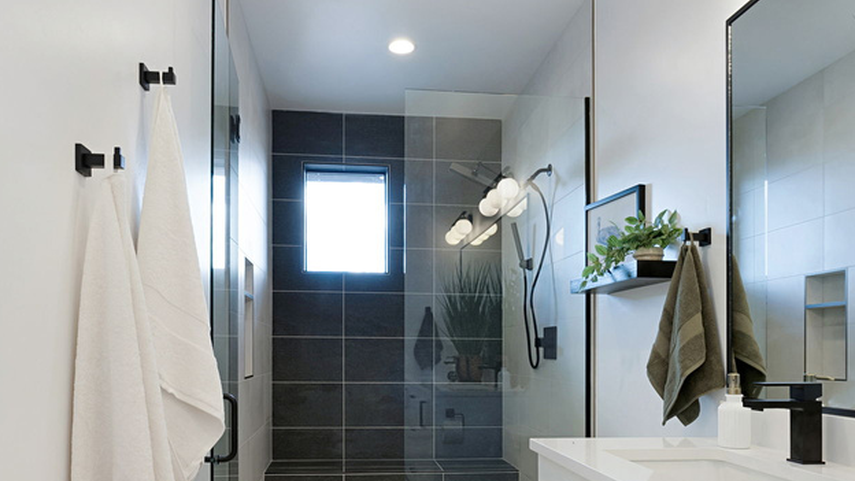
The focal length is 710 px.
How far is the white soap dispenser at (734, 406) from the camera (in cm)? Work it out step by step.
Endpoints: (734, 372), (734, 449)
Physical size ~ 18.6 cm
Apparent size = 449 - 372 = 77 px
Depth = focal length * physical size / apparent size = 710 * 18.6 / 77 = 171.5 cm
